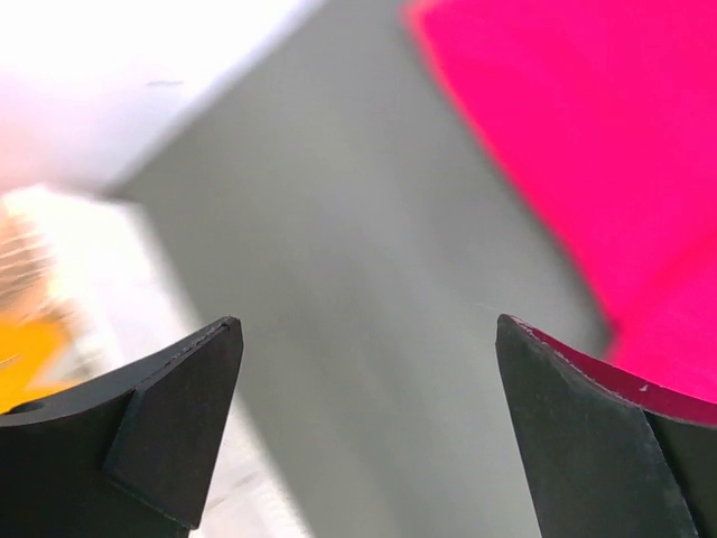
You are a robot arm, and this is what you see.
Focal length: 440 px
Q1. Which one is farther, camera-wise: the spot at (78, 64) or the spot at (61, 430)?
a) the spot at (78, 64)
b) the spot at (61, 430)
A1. a

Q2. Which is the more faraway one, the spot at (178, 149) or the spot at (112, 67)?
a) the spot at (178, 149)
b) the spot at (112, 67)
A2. a

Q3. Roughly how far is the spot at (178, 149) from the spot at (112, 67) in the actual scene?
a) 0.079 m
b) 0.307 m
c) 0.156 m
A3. a

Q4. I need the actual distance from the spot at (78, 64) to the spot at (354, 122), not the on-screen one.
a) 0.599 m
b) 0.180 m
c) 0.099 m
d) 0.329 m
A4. b

